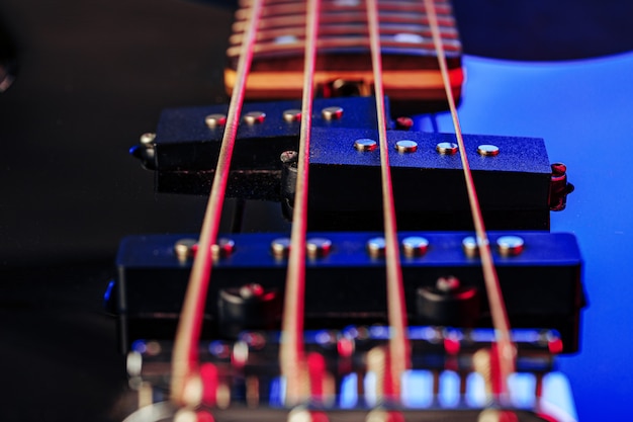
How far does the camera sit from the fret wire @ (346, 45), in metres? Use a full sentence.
The distance from the camera to the fret wire @ (346, 45) is 0.493 metres.
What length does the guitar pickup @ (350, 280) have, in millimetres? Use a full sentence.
The physical length of the guitar pickup @ (350, 280) comes to roughly 90 millimetres.
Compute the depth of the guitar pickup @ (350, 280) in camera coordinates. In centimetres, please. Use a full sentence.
The range from the camera to the guitar pickup @ (350, 280) is 34.1 centimetres.
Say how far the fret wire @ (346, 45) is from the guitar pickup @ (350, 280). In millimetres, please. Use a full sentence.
The actual distance between the fret wire @ (346, 45) and the guitar pickup @ (350, 280) is close to 164 millimetres.
